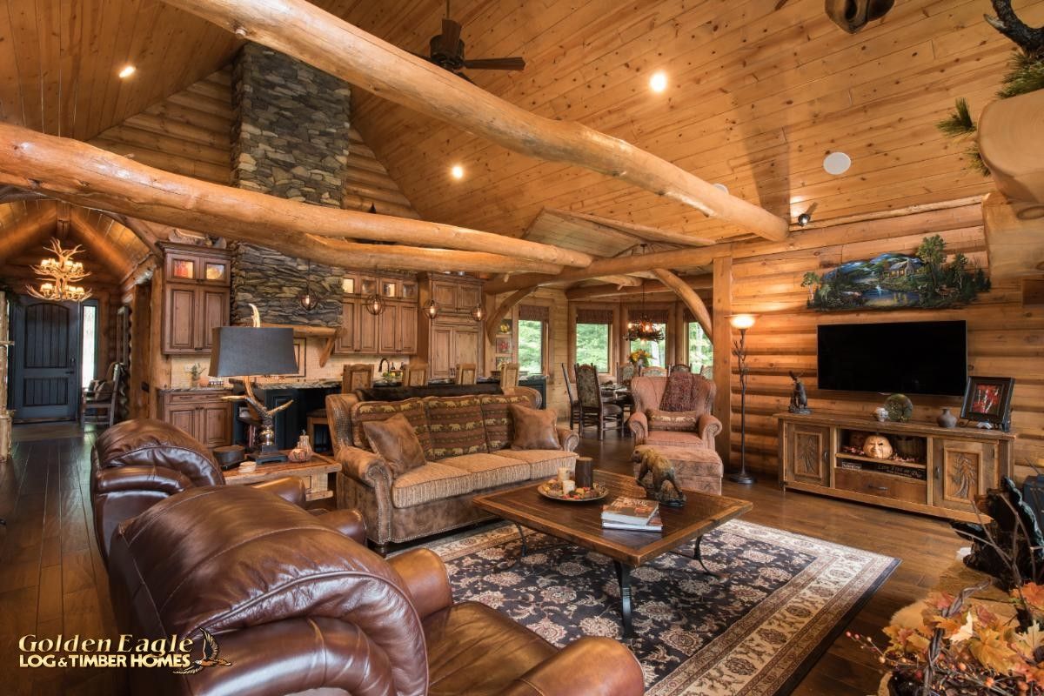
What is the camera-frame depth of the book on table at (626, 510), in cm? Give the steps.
Opposite edges: (603, 507), (657, 513)
Real size across the line of sight ≈ 28.1 cm
Apparent size = √((657 − 603)² + (513 − 507)²) = 54 px
Focal length ≈ 500 px
Distance = focal length × real size / apparent size = 500 × 28.1 / 54 = 260.2 cm
